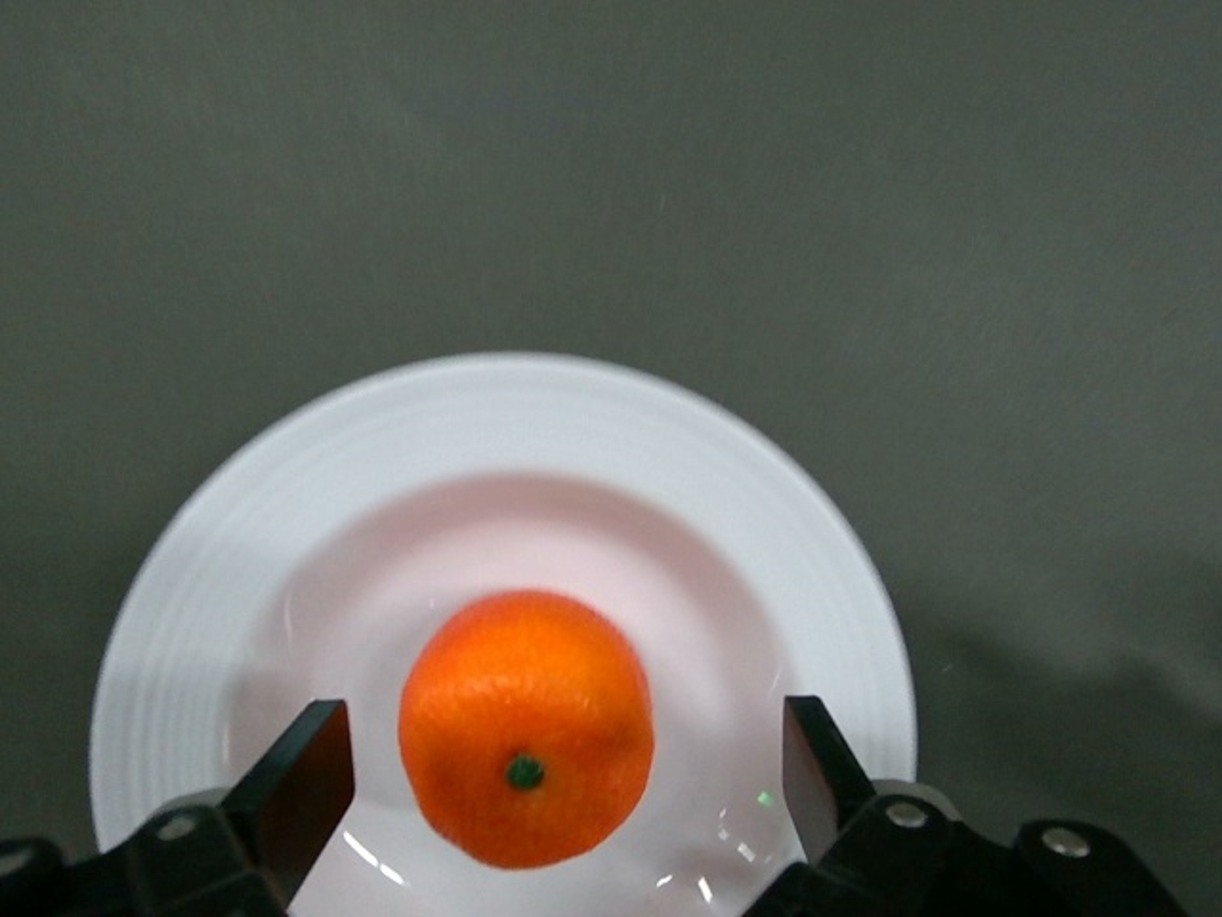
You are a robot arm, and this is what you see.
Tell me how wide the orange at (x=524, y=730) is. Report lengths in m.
Approximately 0.064 meters.

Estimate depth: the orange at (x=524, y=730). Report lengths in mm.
172 millimeters.

